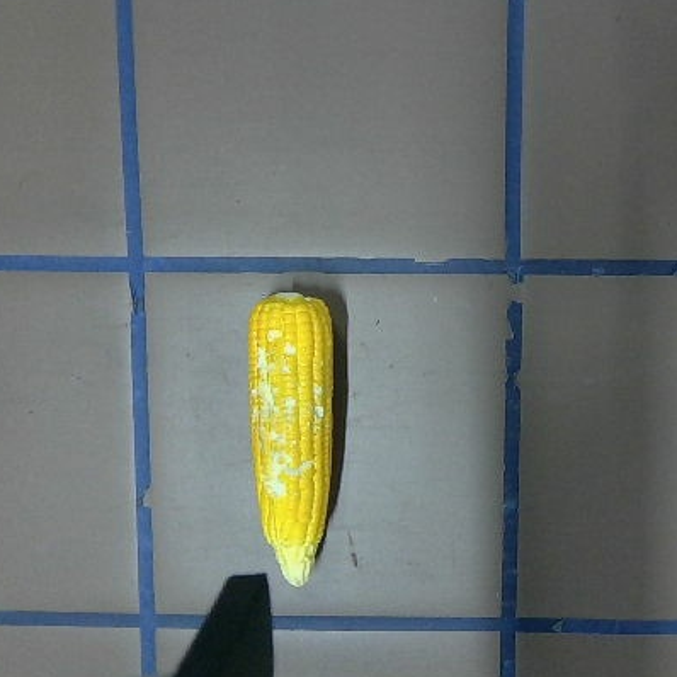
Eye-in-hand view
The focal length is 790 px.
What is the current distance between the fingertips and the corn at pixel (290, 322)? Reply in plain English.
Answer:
The separation between the fingertips and the corn measures 32.1 cm.
